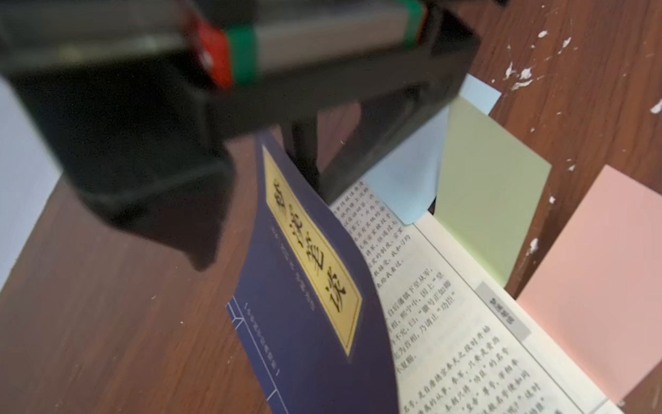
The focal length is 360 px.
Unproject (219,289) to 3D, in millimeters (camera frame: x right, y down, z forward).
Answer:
(-72, 53, 258)

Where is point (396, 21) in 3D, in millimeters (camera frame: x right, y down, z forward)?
(14, -36, 77)

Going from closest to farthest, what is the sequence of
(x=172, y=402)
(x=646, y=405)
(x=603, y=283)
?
(x=646, y=405)
(x=603, y=283)
(x=172, y=402)

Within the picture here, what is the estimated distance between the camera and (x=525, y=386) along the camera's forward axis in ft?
0.436

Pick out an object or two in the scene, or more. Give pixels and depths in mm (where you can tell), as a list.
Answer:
- pink note [635, 279]: 122 mm
- blue note [407, 180]
- open page [491, 403]: 139 mm
- green note [493, 189]: 168 mm

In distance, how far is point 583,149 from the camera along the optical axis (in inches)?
5.91

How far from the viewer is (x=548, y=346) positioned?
133 mm

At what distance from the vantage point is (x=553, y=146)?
0.520ft

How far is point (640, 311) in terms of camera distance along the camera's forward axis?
0.118 m

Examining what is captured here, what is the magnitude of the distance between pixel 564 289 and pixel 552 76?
102 millimetres

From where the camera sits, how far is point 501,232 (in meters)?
0.159

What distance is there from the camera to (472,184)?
17.5cm

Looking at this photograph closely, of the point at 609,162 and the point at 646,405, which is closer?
the point at 646,405

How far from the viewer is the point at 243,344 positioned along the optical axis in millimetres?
230

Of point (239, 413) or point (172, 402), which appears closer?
point (239, 413)

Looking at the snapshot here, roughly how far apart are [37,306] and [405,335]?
1.266 ft

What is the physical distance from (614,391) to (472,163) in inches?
4.43

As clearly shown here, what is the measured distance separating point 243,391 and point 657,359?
20.7cm
